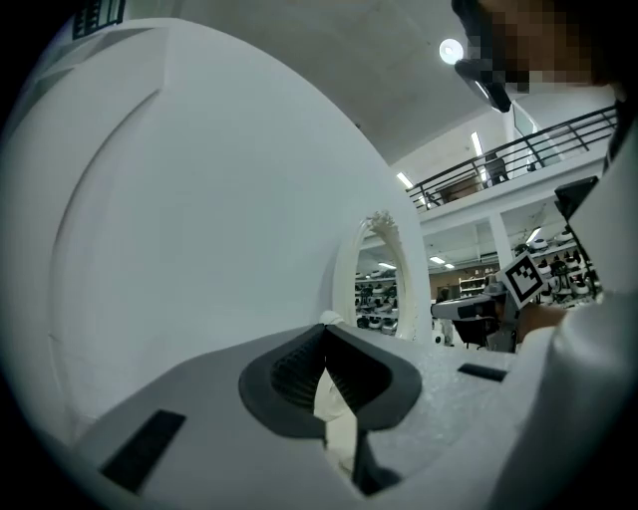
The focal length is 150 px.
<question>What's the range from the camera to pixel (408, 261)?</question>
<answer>Somewhere near 72.7 cm.</answer>
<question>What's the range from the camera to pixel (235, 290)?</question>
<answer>Somewhere near 31.8 cm.</answer>
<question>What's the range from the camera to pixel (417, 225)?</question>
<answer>Somewhere near 117.5 cm.</answer>
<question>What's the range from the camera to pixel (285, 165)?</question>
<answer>Somewhere near 46.4 cm.</answer>
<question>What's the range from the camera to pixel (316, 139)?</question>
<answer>Somewhere near 59.7 cm.</answer>
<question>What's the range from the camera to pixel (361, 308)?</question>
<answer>Somewhere near 355.6 cm.</answer>
